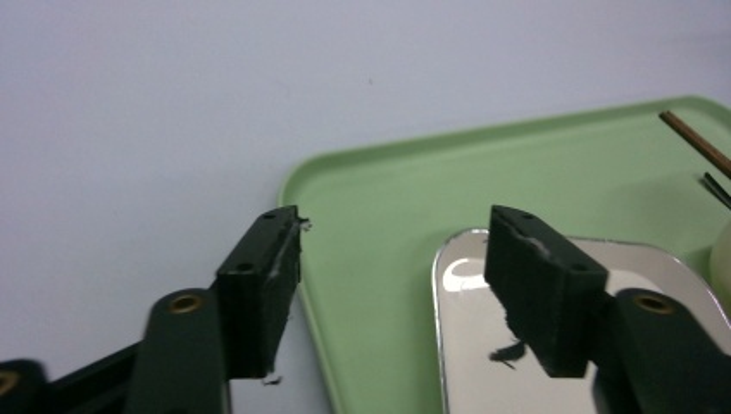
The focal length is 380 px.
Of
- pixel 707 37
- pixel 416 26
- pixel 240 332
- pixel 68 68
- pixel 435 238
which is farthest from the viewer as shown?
pixel 707 37

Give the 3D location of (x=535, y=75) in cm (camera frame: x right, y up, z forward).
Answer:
(14.2, 11.0, 31.1)

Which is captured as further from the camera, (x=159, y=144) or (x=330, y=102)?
(x=330, y=102)

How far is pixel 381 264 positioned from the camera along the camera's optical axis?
19.1cm

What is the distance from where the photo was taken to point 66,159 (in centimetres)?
19.4

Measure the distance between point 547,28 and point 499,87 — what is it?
0.125 meters

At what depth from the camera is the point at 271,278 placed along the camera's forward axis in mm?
76

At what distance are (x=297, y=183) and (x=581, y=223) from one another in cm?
17.3

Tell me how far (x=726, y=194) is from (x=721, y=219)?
1.12 inches

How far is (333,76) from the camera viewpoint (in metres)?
0.267

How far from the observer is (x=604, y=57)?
34.8cm

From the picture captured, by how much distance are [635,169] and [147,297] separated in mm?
312

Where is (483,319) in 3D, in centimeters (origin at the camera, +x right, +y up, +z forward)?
(5.8, -5.5, 18.4)

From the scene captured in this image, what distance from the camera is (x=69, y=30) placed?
246 mm

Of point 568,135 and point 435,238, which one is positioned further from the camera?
point 568,135

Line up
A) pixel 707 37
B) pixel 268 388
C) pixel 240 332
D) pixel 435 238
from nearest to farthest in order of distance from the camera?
pixel 240 332 → pixel 268 388 → pixel 435 238 → pixel 707 37

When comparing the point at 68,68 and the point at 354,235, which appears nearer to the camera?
the point at 354,235

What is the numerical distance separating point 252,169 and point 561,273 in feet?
0.579

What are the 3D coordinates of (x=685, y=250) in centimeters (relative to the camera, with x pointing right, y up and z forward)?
(19.9, -2.7, 23.1)

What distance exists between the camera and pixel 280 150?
0.729ft

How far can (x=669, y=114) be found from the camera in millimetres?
302

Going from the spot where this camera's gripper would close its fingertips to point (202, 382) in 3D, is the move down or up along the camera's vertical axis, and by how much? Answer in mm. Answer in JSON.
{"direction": "down", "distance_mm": 16}

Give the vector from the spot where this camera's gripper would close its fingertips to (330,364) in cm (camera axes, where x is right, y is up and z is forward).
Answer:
(-2.5, -6.0, 4.6)

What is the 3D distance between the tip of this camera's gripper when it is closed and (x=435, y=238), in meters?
0.095

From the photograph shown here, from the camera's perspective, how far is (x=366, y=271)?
187 millimetres

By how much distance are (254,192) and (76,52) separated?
0.156 meters

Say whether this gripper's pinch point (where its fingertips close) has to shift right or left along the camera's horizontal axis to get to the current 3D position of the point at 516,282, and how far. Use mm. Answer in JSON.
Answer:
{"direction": "right", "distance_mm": 26}
